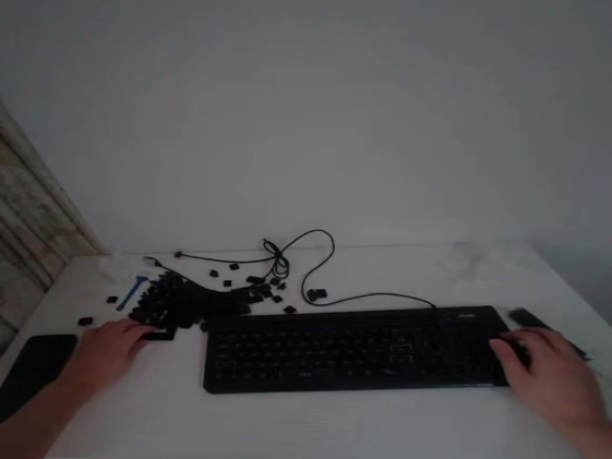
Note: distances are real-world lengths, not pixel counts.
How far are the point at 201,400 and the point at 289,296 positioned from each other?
24.0 centimetres

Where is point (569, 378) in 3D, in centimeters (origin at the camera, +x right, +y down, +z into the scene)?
(28.0, 21.6, 39.1)

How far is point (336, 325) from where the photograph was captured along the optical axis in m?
0.50

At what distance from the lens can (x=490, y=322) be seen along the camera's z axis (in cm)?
50.8

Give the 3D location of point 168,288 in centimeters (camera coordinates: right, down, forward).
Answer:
(-24.2, 13.7, 55.6)

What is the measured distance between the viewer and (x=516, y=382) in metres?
0.41

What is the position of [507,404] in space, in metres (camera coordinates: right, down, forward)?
(0.234, 0.277, 0.408)

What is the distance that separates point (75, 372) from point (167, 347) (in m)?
0.12

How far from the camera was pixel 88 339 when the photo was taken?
0.40 m

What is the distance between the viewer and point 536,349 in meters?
0.42

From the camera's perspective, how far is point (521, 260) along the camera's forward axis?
64.4 centimetres

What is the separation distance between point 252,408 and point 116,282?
368mm

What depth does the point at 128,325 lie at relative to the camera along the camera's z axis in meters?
0.43

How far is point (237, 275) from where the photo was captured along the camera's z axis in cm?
58.7

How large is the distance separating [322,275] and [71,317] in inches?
16.83

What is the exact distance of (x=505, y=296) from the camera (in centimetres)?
56.0
